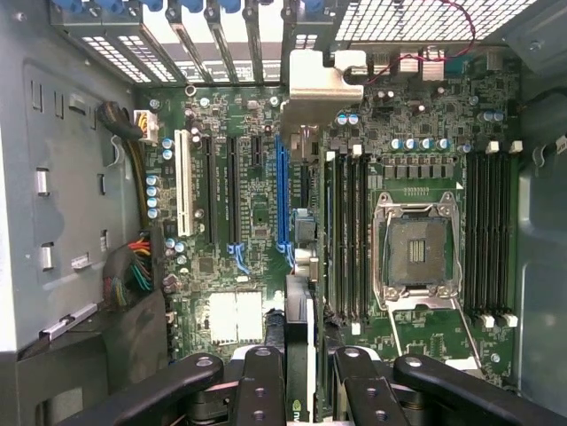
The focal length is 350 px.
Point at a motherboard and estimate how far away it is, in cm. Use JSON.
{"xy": [410, 237], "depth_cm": 30.1}
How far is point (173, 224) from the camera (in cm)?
29.4
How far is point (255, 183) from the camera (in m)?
0.296
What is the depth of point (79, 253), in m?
0.208
